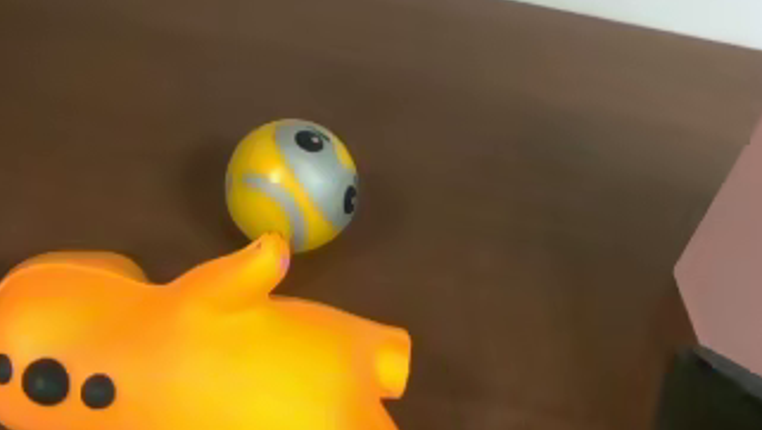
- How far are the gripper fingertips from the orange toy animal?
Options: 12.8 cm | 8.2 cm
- 12.8 cm
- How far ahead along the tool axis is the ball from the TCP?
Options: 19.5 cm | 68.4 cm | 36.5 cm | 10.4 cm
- 19.5 cm
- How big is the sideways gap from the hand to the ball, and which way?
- left: 0.3 cm
